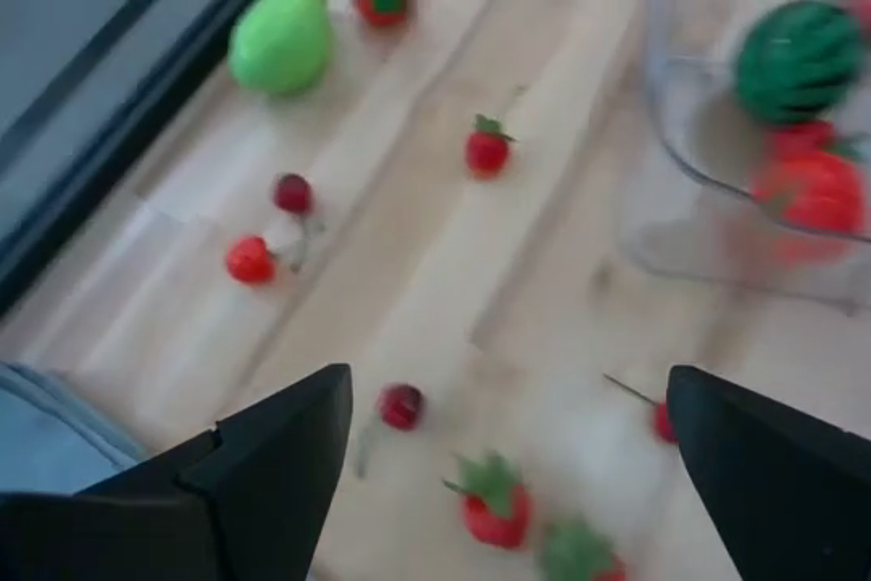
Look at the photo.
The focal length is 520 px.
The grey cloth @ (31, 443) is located 26.3cm from the end effector's fingertips.
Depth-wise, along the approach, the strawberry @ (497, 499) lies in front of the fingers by 8.5cm.
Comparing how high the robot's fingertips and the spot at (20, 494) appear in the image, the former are higher.
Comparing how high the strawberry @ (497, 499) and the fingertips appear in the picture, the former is lower.
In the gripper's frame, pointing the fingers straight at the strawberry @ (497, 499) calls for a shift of 0.4cm to the right and 10.4cm down.
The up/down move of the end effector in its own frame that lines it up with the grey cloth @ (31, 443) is 9.6cm down.
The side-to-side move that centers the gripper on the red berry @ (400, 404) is 4.1cm to the left.
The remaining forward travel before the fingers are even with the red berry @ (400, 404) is 12.2cm.
